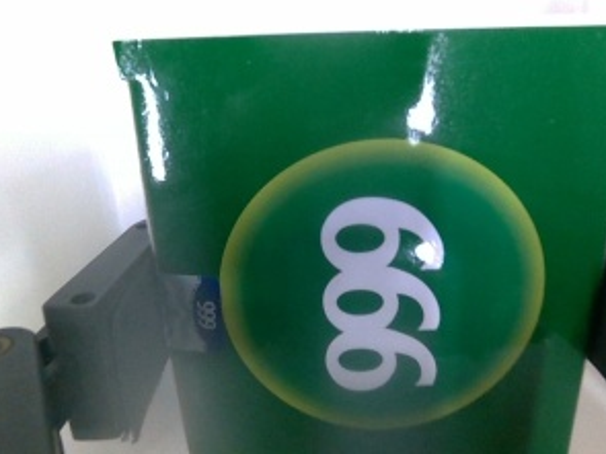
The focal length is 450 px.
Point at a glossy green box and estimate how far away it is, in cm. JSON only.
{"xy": [387, 146], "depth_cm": 6.8}
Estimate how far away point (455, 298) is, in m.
0.075
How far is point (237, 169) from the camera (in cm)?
7.1
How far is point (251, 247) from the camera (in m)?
0.074
